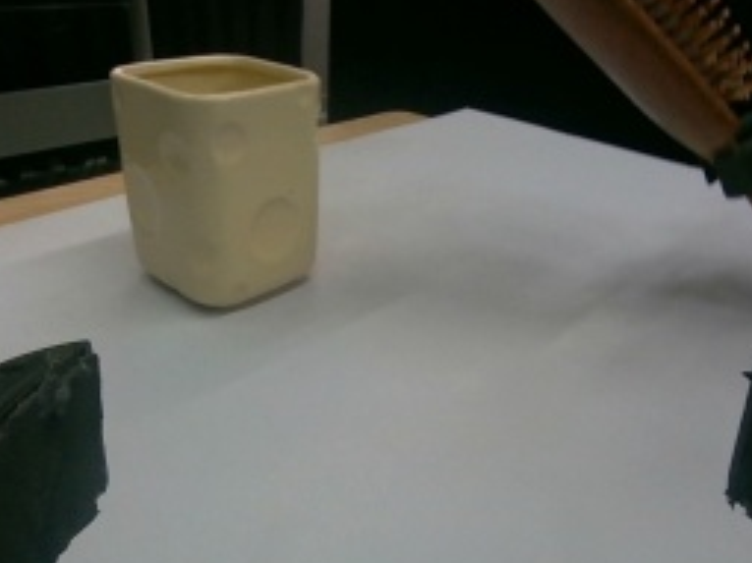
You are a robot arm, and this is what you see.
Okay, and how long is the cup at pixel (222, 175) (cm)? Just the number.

14.0

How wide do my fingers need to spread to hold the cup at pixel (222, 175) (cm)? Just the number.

9.7

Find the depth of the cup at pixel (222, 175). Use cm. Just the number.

29.1

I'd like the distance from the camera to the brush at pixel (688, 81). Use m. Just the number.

0.284

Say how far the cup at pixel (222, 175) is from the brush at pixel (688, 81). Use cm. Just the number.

21.3

